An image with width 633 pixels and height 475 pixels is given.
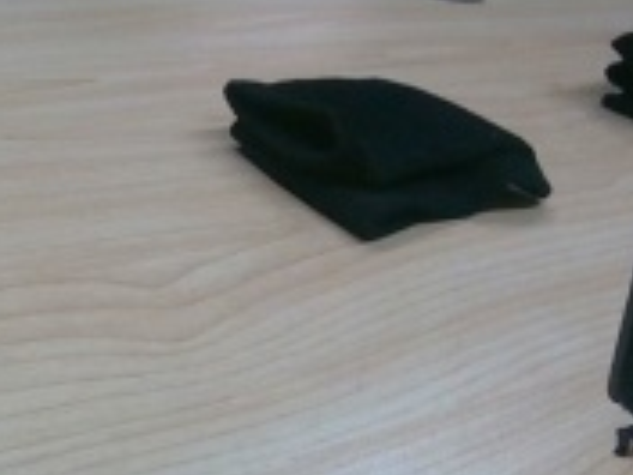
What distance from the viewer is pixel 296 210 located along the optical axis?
0.292 metres

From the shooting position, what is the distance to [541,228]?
1.036ft

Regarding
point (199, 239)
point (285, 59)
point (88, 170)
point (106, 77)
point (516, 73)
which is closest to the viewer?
point (199, 239)

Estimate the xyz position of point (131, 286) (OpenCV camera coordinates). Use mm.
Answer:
(-57, 15, 235)

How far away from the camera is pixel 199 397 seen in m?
0.201

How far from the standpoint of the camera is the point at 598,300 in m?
0.279

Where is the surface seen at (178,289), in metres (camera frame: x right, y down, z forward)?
(-0.043, 0.016, 0.237)

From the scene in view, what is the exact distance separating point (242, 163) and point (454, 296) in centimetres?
10.2

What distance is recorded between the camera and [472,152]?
0.313 meters

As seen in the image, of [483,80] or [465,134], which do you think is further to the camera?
[483,80]

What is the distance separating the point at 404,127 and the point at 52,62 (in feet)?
0.582

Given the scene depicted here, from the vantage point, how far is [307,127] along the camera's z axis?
0.303 metres

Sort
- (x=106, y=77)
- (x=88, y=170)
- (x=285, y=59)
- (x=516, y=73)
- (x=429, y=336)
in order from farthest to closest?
(x=516, y=73)
(x=285, y=59)
(x=106, y=77)
(x=88, y=170)
(x=429, y=336)

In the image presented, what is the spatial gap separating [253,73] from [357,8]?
16.3 centimetres

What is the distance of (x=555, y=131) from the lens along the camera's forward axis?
1.320 feet

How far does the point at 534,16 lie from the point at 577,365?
40.5cm

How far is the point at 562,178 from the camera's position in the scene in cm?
35.8

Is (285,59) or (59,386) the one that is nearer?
(59,386)

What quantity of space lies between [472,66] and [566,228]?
17.6cm

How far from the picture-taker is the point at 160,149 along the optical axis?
1.025ft

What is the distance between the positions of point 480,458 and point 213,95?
0.731 feet

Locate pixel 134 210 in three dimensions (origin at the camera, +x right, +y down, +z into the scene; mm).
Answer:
(-64, -10, 270)

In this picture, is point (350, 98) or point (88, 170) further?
point (350, 98)
